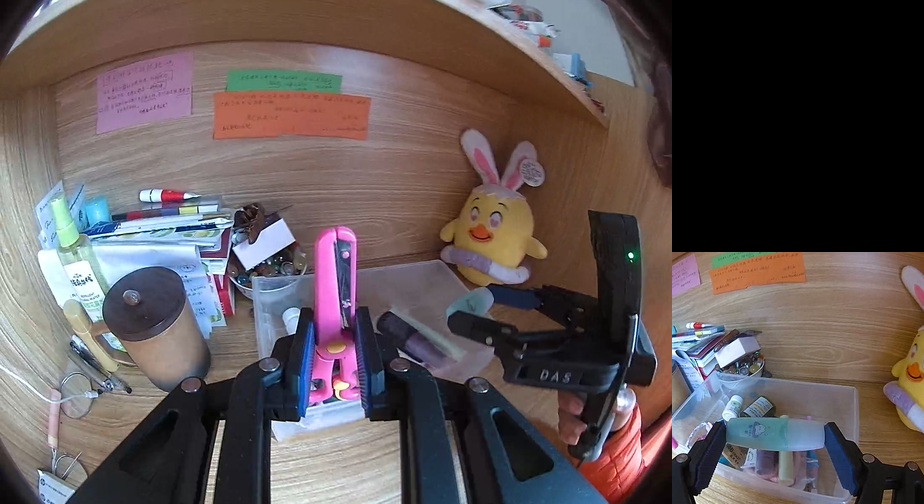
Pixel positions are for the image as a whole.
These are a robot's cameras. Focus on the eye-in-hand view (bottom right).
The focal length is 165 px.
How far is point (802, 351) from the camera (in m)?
0.346
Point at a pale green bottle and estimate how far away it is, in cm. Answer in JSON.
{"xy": [774, 433], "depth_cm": 10.8}
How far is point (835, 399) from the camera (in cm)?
24.2
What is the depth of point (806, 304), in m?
0.283
